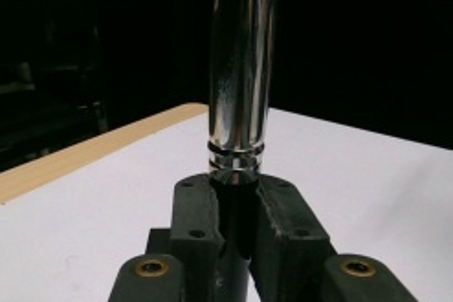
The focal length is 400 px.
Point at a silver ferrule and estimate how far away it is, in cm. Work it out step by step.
Pixel: (241, 26)
Endpoints: (211, 83), (266, 87)
Apparent size = √((266 - 211)² + (87 - 83)²) = 55 px
Real size ≈ 1.2 cm
Distance from the camera = focal length · real size / apparent size = 400 · 1.2 / 55 = 8.7 cm
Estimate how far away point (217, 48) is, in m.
0.085
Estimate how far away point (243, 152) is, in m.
0.093
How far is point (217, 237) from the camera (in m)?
0.081
